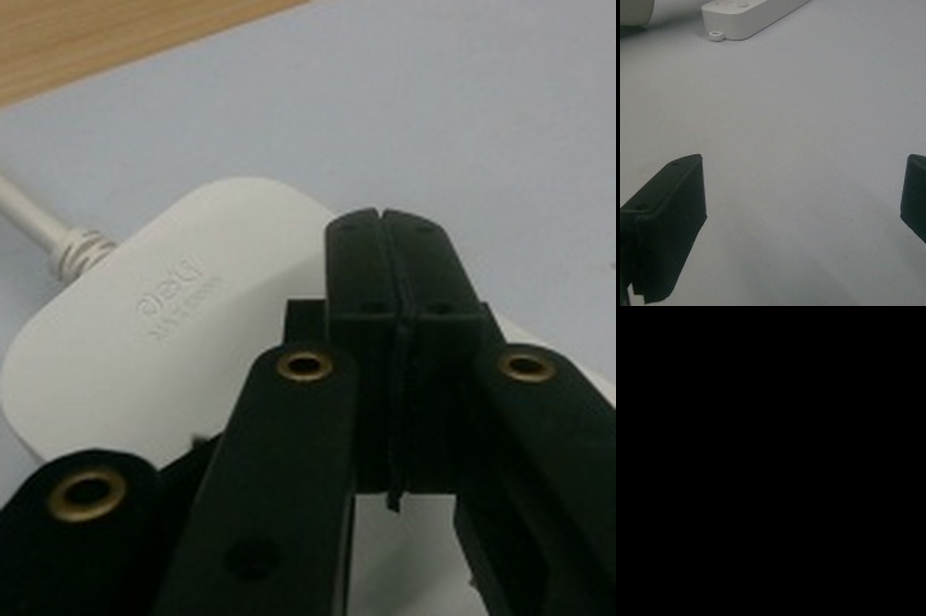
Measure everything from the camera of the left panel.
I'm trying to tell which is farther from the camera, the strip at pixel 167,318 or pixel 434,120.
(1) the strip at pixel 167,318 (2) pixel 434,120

2

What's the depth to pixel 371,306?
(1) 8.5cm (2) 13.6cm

1

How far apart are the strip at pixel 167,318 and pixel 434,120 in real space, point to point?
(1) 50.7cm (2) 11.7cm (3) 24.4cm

2

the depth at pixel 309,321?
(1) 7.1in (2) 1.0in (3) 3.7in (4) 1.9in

3

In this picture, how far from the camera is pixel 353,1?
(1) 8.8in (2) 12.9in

1

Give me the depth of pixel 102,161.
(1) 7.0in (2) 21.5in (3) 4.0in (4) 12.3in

1

